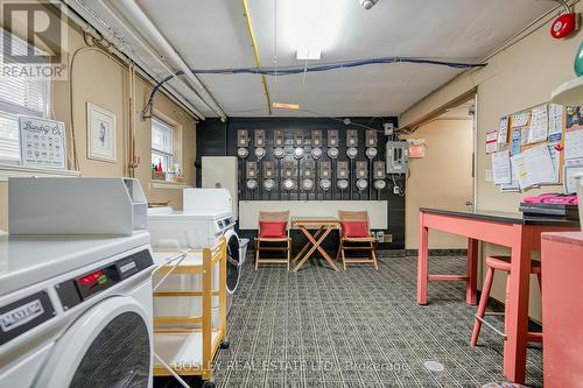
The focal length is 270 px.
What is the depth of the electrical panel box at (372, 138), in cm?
470.3
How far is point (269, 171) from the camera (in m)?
4.715
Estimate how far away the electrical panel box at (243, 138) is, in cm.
468.0
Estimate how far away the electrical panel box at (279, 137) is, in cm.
469.9
